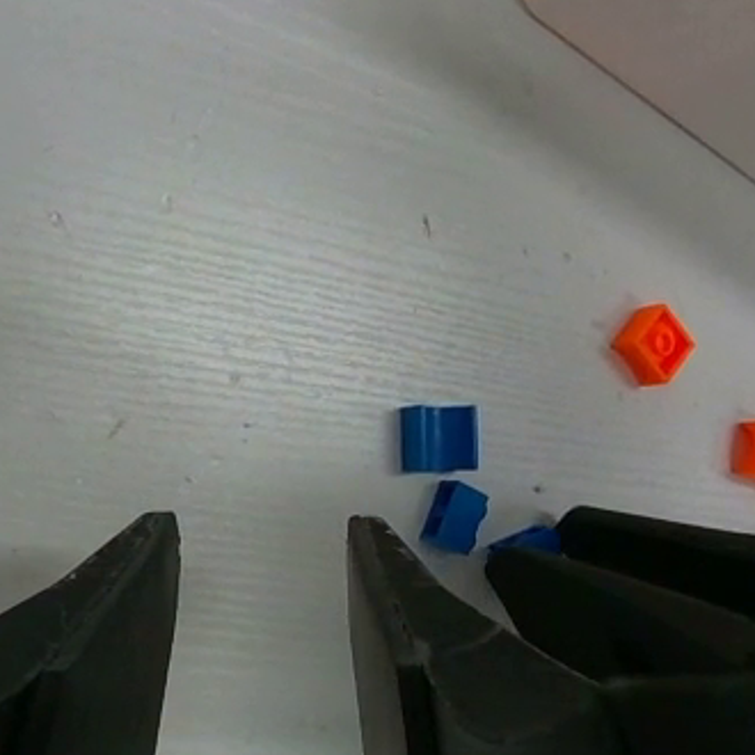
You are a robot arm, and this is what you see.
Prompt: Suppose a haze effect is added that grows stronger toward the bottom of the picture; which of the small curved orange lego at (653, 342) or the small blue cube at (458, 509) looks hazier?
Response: the small blue cube

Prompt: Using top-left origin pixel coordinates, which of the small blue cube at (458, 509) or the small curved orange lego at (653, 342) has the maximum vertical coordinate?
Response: the small blue cube

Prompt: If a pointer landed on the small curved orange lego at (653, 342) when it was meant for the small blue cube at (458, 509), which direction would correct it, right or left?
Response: left

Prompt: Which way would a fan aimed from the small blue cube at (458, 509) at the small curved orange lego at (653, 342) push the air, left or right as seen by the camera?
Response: right

